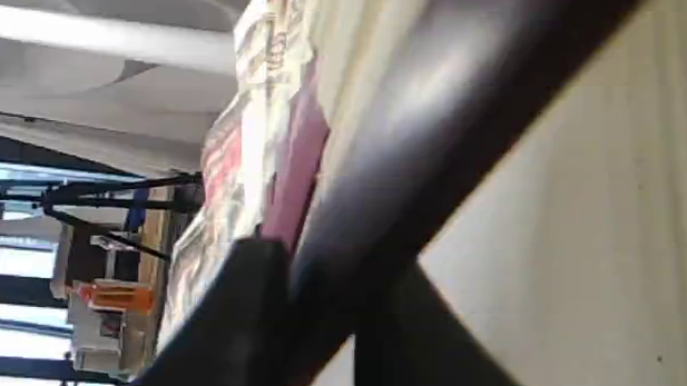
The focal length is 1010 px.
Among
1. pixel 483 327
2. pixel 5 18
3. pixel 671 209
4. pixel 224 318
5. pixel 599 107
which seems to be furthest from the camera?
pixel 5 18

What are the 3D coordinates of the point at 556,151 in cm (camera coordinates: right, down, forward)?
(9.3, -1.8, 44.4)

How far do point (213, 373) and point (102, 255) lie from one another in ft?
12.047

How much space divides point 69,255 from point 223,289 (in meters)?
3.657

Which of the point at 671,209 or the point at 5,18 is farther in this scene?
the point at 5,18

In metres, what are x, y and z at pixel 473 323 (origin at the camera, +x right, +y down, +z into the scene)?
(0.067, 0.066, 0.534)

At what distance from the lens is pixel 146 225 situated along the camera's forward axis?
3.488 metres

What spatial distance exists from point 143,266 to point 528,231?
3034 millimetres

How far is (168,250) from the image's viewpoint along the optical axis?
10.506 feet

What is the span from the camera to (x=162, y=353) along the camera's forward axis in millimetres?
88

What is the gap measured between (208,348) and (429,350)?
0.063 ft

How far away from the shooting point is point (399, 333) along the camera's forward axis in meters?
0.096

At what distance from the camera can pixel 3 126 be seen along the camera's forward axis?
310.8 centimetres

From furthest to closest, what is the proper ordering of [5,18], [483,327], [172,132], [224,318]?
[172,132] → [5,18] → [483,327] → [224,318]

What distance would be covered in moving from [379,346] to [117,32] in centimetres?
55.1

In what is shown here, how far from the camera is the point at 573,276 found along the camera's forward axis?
0.425 m

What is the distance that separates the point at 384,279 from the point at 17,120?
3168mm

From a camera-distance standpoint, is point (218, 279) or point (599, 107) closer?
point (218, 279)

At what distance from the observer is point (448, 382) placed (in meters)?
0.086

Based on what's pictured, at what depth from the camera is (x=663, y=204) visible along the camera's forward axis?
14.14 inches

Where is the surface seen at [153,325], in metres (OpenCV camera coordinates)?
(-0.609, 0.419, 3.298)

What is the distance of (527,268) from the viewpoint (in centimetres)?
47.1
